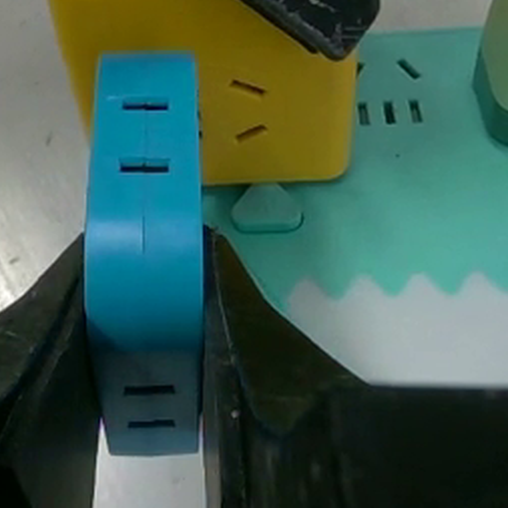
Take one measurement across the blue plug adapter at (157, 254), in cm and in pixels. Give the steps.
True size: about 1.6 cm
Opposite edges: (85, 254), (201, 254)
Size in the image = 201 - 85 = 116 px
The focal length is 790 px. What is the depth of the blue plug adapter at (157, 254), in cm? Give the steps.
Depth = focal length * true size / size in the image = 790 * 1.6 / 116 = 10.9 cm
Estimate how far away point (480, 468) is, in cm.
3.2
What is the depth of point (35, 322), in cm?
10.0
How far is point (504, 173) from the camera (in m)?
0.183
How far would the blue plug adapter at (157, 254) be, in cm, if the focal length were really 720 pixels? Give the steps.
Depth = focal length * true size / size in the image = 720 * 1.6 / 116 = 9.9 cm
